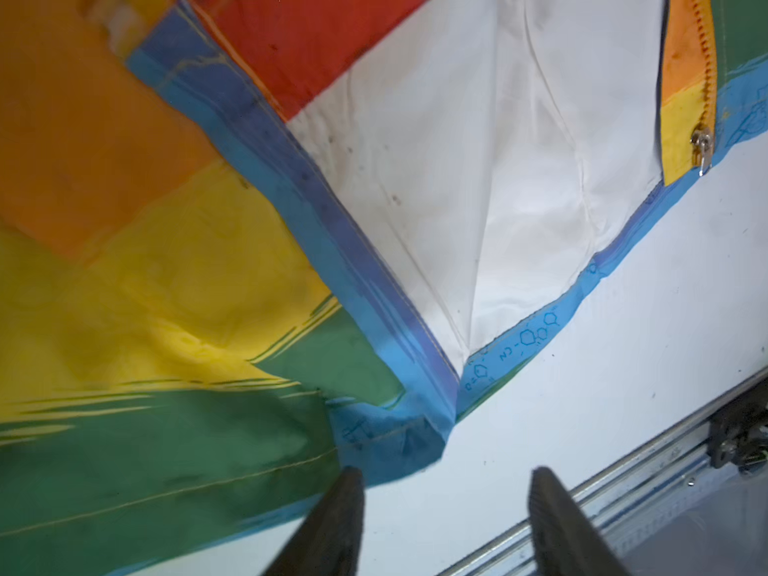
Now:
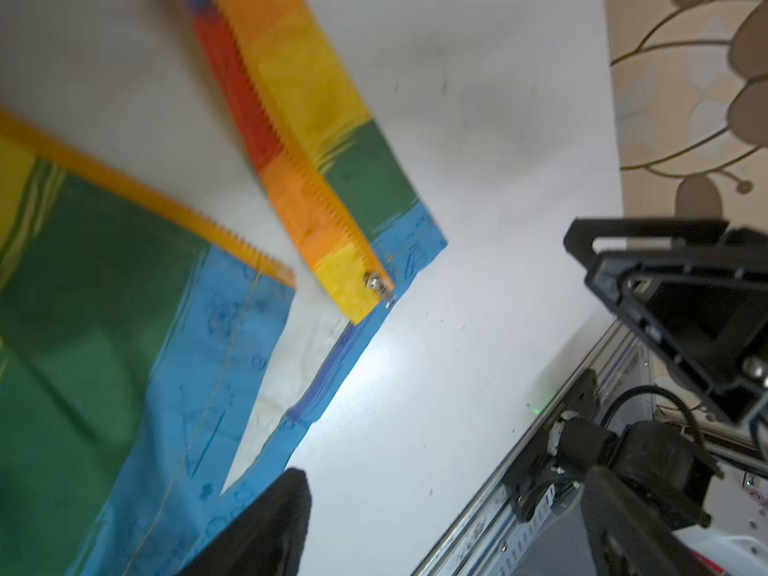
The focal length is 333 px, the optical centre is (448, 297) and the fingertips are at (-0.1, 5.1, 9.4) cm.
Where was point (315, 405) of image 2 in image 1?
[613, 259]
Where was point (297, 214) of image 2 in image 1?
[675, 28]
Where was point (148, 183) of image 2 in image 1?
out of view
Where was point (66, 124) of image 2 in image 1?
out of view
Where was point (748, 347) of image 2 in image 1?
out of view
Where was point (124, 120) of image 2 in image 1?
out of view
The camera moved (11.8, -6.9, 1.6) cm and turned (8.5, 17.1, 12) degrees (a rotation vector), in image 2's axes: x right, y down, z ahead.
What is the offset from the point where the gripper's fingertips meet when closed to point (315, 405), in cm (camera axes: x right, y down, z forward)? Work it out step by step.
Match in image 1: (613, 259)
Lens distortion: small
Without the rotation = (613, 259) rotated by (-8.5, -17.1, -12) degrees = (497, 289)
Disparity in x = 497 - 315 = 182 px
Pixels from centre = 497 - 448 = 49 px
Depth = (focal length · move right - pixels from centre · move ahead) / disparity = (333 · 11.8 - 49 · 1.6) / 182 = (3929.4 - 78.4) / 182 = 3851 / 182 = 21.2 cm
Right of the camera ≈ -8.5 cm
Down from the camera ≈ 6.4 cm
Offset = (right, down, depth) - fingertips = (-8.5, 6.4, 21.2) - (-0.1, 5.1, 9.4) = (-8.4, 1.3, 11.8) cm
Is that point where the fingertips would close? no
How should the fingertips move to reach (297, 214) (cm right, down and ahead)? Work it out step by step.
Match in image 1: (675, 28)
Lens distortion: small
Without the rotation = (675, 28) rotated by (-8.5, -17.1, -12) degrees = (496, 102)
Disparity in x = 496 - 297 = 199 px
Pixels from centre = 496 - 448 = 48 px
Depth = (focal length · move right - pixels from centre · move ahead) / disparity = (333 · 11.8 - 48 · 1.6) / 199 = (3929.4 - 76.8) / 199 = 3852.6 / 199 = 19.4 cm
Right of the camera ≈ -8.8 cm
Down from the camera ≈ -4.5 cm
Offset = (right, down, depth) - fingertips = (-8.8, -4.5, 19.4) - (-0.1, 5.1, 9.4) = (-8.7, -9.6, 10.0) cm
Is that point where the fingertips would close? no
